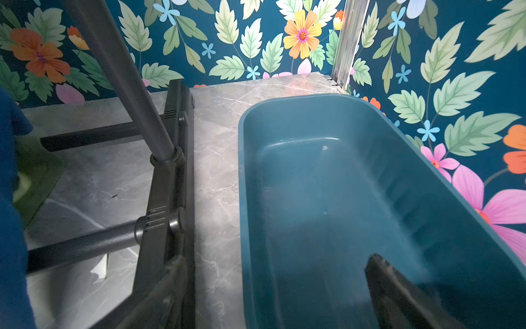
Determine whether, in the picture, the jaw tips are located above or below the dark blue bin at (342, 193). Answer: below
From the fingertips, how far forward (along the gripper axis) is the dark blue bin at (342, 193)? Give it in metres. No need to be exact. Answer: about 0.11 metres
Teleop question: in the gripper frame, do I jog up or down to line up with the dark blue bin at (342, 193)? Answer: down
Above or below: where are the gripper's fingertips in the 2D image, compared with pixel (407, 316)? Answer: above
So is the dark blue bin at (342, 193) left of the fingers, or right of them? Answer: right
